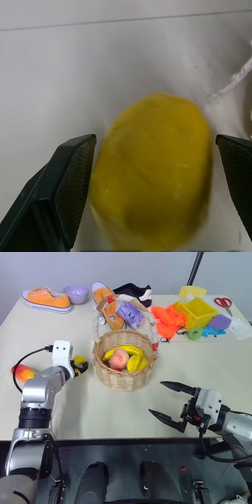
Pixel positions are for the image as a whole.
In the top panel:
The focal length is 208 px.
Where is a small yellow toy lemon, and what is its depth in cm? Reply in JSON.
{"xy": [154, 168], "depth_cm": 7.2}
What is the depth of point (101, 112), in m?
0.130
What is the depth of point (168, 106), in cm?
8.8
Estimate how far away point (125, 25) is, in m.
0.180
